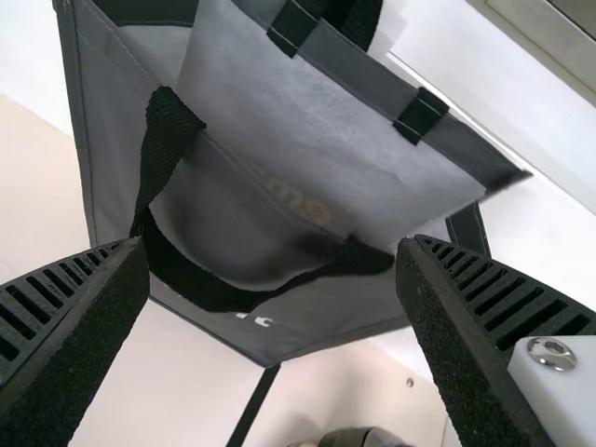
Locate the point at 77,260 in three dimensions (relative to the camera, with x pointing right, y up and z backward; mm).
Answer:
(-58, -10, -96)

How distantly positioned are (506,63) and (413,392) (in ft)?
1.671

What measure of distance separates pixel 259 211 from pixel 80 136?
172 millimetres

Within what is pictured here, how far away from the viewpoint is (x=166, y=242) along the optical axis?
260 millimetres

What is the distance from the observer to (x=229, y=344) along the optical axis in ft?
1.684

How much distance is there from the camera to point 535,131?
1.262ft

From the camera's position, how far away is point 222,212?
20.5cm

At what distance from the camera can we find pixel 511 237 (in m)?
0.354

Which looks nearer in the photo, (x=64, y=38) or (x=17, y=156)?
(x=64, y=38)

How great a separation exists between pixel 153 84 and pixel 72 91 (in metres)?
0.090

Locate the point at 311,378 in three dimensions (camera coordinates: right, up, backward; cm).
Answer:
(1.9, -23.5, -55.0)

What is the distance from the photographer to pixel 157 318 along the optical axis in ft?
1.634

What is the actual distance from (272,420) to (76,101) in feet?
1.484

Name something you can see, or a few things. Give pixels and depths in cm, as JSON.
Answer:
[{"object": "bag", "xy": [223, 196], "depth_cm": 19.4}]

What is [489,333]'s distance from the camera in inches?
2.83

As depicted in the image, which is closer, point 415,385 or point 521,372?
point 521,372

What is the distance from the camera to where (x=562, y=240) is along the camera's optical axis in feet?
1.097

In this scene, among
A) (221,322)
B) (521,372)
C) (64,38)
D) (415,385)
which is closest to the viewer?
(521,372)
